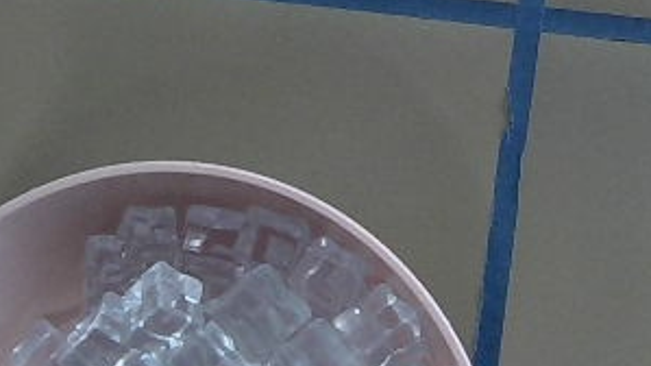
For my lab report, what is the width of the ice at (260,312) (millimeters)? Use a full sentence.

Measured across, the ice at (260,312) comes to 25 millimeters.

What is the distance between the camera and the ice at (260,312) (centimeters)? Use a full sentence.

Relative to the camera, the ice at (260,312) sits at a depth of 33.6 centimeters.

